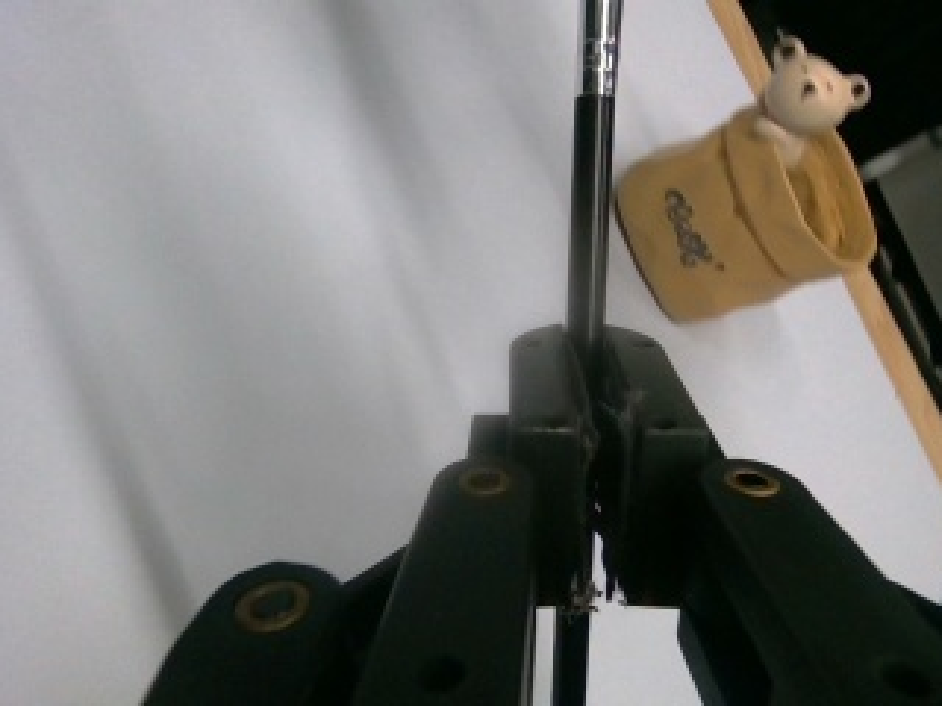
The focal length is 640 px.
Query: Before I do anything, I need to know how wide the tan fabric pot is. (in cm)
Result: 6.9
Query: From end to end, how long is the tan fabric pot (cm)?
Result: 9.9
